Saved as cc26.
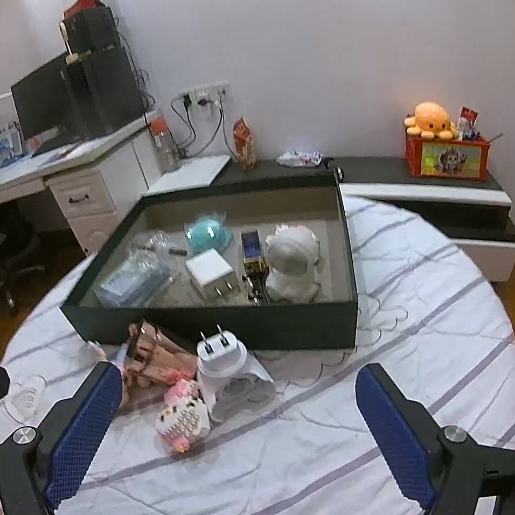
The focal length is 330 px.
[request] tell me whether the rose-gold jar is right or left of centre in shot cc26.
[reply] left
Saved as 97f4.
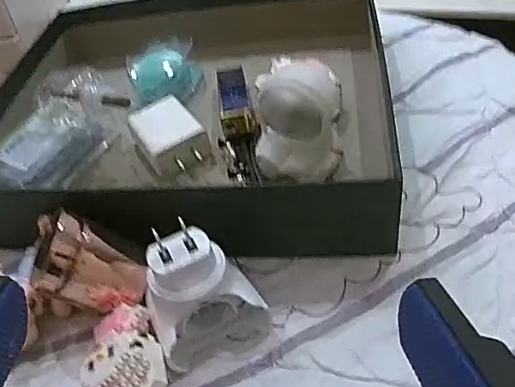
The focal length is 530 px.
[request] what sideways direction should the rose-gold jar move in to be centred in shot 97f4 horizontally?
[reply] right
